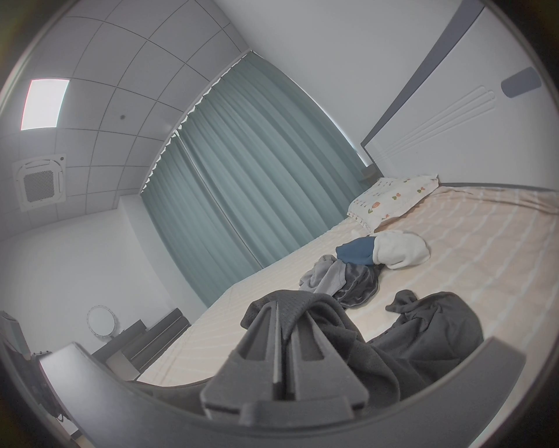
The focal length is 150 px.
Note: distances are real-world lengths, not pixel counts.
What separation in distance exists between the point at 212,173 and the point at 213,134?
1.731 ft

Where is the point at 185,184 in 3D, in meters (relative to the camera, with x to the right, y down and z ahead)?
(-1.432, -0.613, 2.053)

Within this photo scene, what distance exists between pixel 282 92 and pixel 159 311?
369.4cm

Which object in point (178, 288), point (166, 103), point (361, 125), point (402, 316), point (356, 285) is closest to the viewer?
point (402, 316)

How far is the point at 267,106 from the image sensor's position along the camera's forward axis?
151.1 cm

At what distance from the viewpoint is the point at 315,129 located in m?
1.454

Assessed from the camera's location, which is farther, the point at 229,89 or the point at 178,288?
the point at 178,288

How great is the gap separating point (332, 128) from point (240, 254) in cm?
192.1

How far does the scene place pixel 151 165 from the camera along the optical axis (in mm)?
2172

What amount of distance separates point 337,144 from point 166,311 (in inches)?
138.12

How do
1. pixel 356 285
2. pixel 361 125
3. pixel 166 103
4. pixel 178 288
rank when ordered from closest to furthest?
pixel 356 285
pixel 361 125
pixel 166 103
pixel 178 288

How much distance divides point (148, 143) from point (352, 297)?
3042 millimetres

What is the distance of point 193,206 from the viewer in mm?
2097

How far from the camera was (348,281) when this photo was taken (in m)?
0.391

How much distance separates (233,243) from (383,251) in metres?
1.900

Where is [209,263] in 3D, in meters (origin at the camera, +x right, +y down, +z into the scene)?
(-1.114, 0.620, 2.245)

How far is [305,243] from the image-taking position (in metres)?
1.752

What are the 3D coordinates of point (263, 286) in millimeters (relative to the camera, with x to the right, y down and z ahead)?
(-108, 445, 1035)

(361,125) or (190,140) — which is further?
(190,140)

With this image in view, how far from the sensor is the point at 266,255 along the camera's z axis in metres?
1.928

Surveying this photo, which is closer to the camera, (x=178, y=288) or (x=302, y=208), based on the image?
(x=302, y=208)

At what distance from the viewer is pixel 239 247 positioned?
79.19 inches

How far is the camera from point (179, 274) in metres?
2.450
